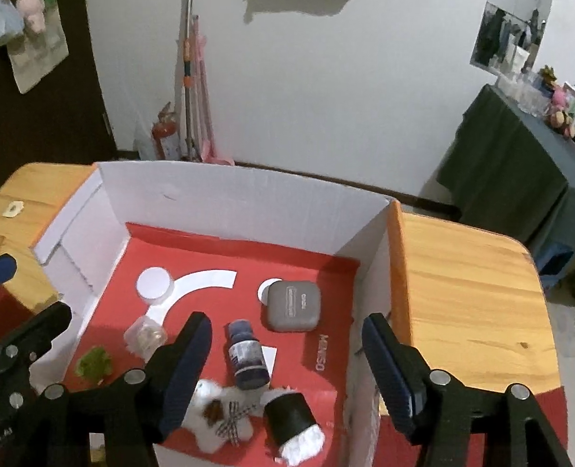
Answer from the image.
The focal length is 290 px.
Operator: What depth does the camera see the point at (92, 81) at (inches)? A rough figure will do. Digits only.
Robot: 44
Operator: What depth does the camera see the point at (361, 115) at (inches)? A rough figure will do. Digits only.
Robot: 47
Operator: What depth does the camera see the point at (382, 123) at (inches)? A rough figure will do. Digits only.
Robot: 47
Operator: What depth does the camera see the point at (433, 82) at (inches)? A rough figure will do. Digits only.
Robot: 38
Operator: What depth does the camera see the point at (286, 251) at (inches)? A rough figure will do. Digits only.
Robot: 11
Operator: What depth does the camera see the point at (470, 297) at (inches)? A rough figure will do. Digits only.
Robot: 12
